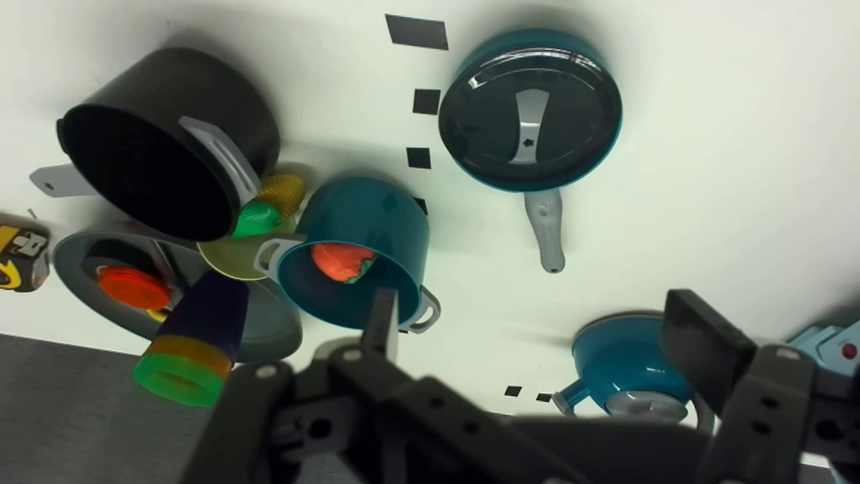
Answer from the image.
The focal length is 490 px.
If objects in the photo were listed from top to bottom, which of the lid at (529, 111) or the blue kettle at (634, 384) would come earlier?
the lid
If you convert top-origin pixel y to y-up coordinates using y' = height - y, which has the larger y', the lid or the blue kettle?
the lid
